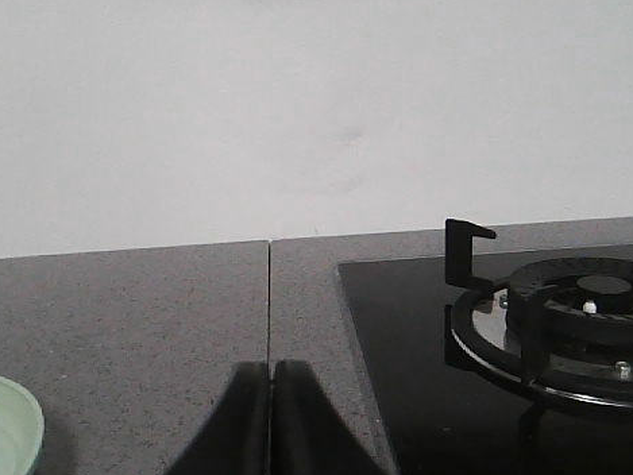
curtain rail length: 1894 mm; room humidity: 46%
Q: depth of the white wall @ <246, 76> relative to the gas hob @ <582, 311>, how much more
A: 23.2 centimeters
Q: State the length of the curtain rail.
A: 1894 mm
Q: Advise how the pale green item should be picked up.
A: Grip it gently by the rim.
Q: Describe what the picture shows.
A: A speckled grey counter against a plain pale wall, with a black gas hob on the right and part of a pale green dish at the lower left.
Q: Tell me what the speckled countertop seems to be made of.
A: It seems to be made of granite or a similar speckled stone.
